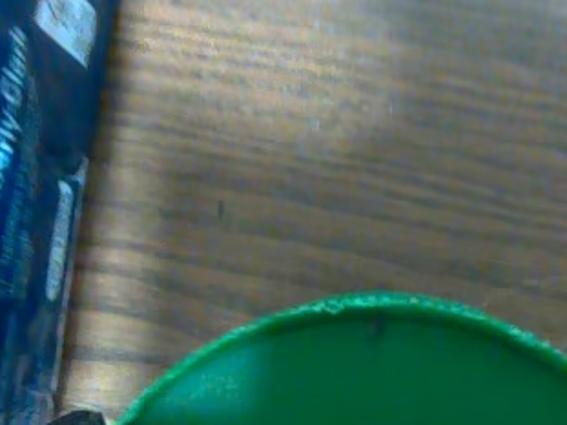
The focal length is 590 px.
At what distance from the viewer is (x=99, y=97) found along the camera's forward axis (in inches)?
6.28

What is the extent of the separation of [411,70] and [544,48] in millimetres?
34

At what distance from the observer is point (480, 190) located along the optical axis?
0.457ft

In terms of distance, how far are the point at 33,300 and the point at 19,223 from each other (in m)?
0.017

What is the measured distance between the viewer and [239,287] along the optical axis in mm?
147

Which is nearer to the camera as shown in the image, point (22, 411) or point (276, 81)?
point (22, 411)

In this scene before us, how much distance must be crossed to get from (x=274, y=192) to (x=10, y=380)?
67 mm

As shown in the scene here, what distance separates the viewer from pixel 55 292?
14.0cm

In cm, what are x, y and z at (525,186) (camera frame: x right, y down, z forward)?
(5.9, -0.6, 13.7)

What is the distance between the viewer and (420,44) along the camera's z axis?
148 mm

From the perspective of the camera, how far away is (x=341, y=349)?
0.059m

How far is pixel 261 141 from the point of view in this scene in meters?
0.152

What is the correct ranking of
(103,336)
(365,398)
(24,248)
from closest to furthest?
(365,398) → (24,248) → (103,336)

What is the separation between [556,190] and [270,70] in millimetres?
78

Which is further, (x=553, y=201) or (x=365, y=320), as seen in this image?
(x=553, y=201)

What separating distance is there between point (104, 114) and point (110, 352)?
2.32 inches

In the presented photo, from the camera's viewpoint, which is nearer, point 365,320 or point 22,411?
point 365,320

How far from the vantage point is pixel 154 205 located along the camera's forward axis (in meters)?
0.154

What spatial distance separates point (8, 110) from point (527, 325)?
0.380ft

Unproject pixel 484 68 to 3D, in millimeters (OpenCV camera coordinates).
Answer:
(50, -36, 144)

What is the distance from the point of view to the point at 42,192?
130 mm

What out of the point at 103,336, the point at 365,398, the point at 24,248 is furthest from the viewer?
the point at 103,336

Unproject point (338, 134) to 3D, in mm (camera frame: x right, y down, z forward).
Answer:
(14, -19, 148)
